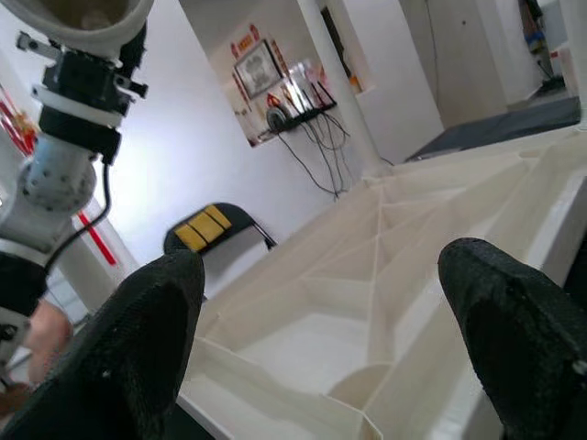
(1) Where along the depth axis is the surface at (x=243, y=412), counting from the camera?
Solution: Approx. 0.275m.
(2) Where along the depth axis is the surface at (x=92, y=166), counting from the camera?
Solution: Approx. 0.334m.
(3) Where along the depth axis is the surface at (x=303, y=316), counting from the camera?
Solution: Approx. 0.402m.
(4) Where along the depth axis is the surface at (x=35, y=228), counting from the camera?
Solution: Approx. 0.327m.
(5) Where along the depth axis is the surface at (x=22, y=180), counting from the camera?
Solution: Approx. 0.315m.
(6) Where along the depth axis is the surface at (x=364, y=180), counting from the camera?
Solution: Approx. 0.734m.
